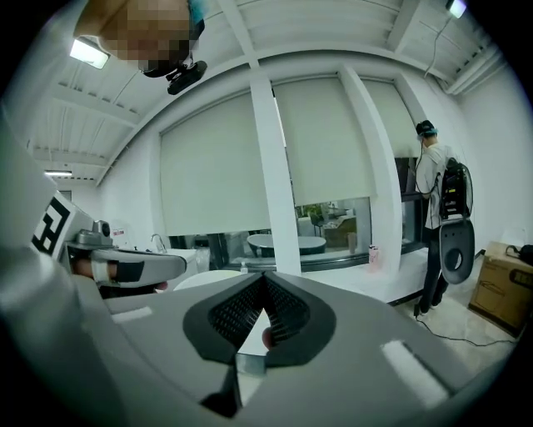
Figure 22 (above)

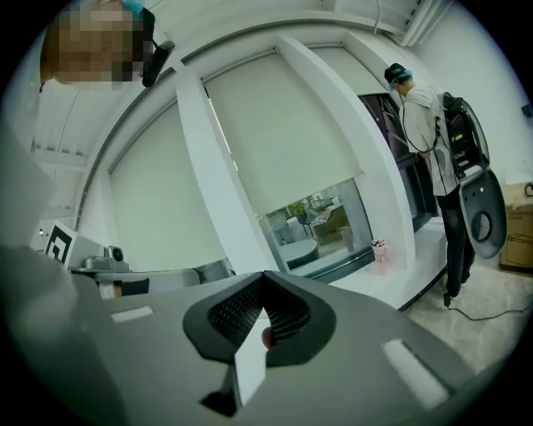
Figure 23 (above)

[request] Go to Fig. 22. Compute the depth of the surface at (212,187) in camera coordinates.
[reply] Maybe 126.1 cm.
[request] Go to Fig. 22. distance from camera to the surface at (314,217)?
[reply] Depth: 132.8 cm.
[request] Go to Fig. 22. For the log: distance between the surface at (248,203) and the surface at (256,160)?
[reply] 41.8 cm
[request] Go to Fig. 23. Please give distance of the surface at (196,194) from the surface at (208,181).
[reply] My estimate is 23.7 cm.
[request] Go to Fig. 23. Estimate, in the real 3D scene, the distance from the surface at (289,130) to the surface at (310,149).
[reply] Best guess: 19.4 cm.
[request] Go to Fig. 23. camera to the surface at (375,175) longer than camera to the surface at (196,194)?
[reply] no
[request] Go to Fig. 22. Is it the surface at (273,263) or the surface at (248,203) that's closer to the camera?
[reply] The surface at (248,203) is closest.
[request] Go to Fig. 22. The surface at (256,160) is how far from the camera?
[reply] About 113.8 cm.
